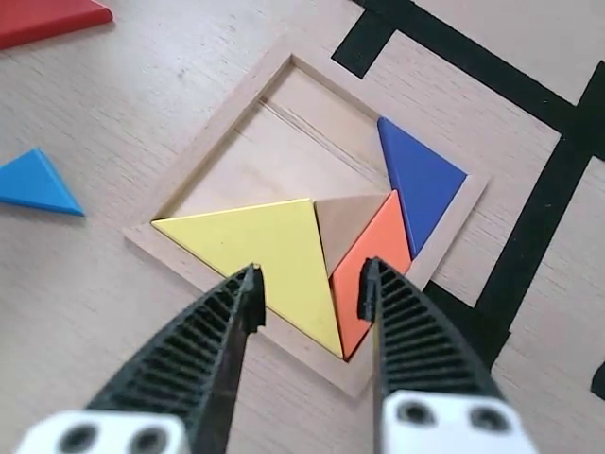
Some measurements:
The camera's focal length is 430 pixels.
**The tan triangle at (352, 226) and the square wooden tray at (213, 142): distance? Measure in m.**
0.072 m

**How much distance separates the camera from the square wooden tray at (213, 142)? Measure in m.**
0.192 m

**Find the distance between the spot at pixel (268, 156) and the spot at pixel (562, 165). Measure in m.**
0.146 m

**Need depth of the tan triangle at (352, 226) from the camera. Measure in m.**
0.188 m

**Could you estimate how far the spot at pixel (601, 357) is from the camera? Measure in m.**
0.195 m

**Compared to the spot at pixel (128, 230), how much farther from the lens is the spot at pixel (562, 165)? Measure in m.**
0.032 m

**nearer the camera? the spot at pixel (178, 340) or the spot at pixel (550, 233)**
The spot at pixel (178, 340)

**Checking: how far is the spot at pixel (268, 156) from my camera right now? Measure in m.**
0.198 m

